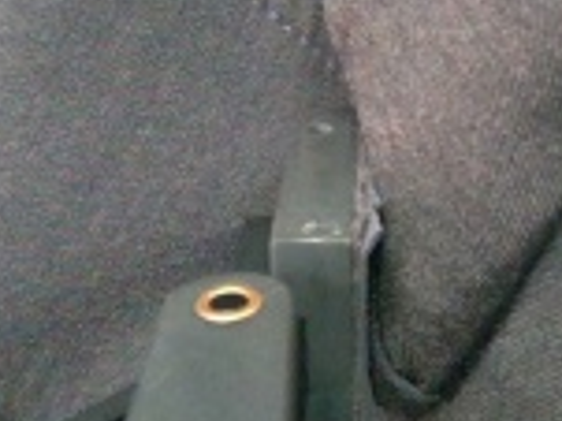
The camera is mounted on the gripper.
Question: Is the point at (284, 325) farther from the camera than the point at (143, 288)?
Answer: No.

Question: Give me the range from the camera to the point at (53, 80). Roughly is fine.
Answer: 11 cm.

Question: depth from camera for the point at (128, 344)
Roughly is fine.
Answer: 12 cm.

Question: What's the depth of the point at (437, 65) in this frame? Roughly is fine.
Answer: 8 cm.

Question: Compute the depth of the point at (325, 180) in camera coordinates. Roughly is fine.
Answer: 9 cm.

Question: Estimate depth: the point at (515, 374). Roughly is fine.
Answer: 8 cm.

